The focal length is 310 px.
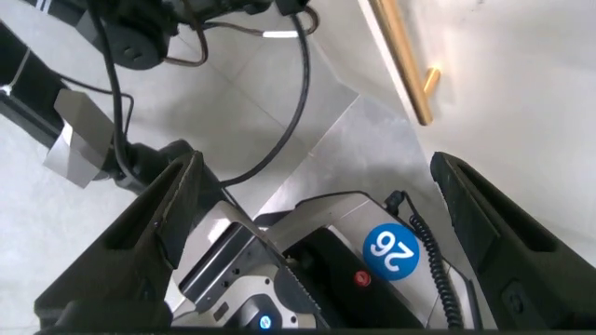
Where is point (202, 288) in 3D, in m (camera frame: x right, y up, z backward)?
(-0.138, -0.177, -0.443)

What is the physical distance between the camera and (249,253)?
0.445 meters

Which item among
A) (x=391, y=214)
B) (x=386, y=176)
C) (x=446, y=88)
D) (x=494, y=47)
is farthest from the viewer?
(x=386, y=176)

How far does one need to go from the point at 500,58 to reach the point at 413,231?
1.137 ft

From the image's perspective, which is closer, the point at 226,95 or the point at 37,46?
the point at 37,46

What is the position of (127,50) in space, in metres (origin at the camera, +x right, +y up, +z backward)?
(-0.147, 0.101, -0.262)

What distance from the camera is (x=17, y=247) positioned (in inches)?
24.86

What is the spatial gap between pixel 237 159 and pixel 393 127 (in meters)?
0.441

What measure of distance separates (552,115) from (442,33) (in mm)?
141

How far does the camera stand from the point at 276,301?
0.367 meters

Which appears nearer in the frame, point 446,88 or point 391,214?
point 446,88

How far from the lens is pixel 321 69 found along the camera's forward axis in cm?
79.6

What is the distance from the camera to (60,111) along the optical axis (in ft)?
1.171

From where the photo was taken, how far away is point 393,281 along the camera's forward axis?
54.1 centimetres

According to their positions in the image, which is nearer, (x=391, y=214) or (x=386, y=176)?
(x=391, y=214)

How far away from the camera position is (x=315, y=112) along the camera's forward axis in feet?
2.873

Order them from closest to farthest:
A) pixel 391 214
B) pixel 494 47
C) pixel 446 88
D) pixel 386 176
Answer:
pixel 494 47 < pixel 446 88 < pixel 391 214 < pixel 386 176

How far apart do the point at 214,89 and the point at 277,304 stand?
484 mm

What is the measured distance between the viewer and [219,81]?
2.189ft

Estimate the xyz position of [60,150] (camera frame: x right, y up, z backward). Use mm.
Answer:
(-300, 21, -382)

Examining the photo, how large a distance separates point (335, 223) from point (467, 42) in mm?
399

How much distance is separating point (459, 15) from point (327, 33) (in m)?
0.370

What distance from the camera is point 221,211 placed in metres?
0.469
